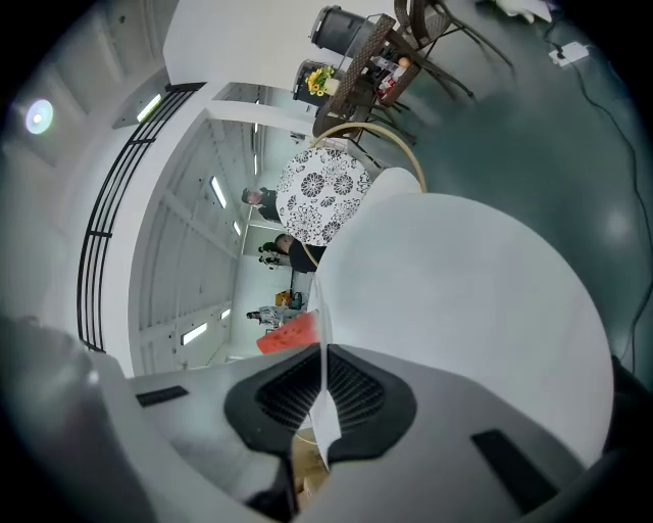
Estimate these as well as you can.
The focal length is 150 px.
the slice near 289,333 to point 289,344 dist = 0.01m
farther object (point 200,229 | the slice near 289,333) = point 200,229
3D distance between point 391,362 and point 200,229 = 3.61m
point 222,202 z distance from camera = 2.94m
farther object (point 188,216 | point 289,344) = point 188,216
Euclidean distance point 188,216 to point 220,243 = 1.75m
